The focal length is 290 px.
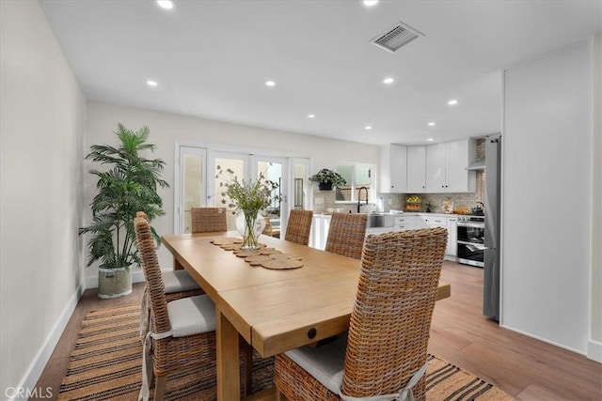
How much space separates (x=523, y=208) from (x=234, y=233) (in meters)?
2.74

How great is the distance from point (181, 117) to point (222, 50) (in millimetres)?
2172

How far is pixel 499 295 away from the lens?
2.68 metres

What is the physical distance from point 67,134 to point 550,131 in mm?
4190

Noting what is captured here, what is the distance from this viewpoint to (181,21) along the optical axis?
2.01 meters

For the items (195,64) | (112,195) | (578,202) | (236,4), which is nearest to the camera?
(236,4)

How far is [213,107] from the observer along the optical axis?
12.7 ft

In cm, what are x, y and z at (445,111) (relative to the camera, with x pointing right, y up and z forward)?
(197, 122, 397)

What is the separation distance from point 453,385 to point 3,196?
2.72m

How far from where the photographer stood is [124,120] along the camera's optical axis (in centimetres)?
384

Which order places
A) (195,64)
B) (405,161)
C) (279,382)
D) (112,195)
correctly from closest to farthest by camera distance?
1. (279,382)
2. (195,64)
3. (112,195)
4. (405,161)

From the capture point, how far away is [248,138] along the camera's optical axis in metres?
4.84

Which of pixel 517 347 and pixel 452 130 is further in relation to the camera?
pixel 452 130

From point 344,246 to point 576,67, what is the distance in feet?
7.35

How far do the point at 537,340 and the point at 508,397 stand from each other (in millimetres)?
1017

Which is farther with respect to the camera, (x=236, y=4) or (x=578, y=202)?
(x=578, y=202)

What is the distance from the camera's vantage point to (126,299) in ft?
10.9

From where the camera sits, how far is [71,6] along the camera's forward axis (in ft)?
6.15

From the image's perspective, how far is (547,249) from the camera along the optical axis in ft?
7.73

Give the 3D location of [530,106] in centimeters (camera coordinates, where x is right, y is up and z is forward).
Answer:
(194, 80, 247)

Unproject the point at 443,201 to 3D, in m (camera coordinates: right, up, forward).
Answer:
(3.13, -0.02, 6.40)

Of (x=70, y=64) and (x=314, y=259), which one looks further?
(x=70, y=64)

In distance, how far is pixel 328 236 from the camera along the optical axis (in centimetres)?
240
